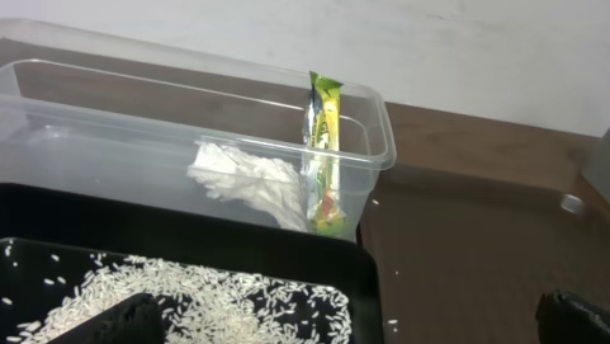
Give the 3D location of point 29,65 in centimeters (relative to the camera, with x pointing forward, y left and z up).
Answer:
(36.8, 22.9, 9.0)

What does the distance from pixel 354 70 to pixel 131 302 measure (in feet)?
1.784

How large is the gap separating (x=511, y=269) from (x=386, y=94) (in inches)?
13.36

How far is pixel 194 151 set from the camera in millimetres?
274

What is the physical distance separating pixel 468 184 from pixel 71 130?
0.380 meters

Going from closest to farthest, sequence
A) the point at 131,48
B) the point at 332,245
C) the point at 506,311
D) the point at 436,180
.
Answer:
the point at 332,245
the point at 506,311
the point at 131,48
the point at 436,180

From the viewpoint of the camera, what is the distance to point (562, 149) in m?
0.603

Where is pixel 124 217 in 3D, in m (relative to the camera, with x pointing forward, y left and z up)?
(0.290, 0.120, -0.031)

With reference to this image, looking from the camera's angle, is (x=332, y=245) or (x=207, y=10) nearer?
(x=332, y=245)

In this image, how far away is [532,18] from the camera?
558 millimetres

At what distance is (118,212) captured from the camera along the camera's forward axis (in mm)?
288

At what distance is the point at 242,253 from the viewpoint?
0.299 meters

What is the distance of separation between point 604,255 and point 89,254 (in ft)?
1.528

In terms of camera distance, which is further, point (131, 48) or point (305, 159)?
point (131, 48)

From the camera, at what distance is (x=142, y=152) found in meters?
0.275

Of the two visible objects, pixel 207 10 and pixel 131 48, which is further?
pixel 207 10

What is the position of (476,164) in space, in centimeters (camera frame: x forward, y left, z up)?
(51.3, -22.2, 1.0)

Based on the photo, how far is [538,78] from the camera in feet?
2.000

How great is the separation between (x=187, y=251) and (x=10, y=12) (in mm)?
446

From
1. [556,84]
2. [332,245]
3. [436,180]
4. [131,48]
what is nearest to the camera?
[332,245]

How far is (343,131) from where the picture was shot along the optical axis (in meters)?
0.379

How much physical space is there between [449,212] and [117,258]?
0.985 ft

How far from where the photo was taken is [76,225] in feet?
0.964
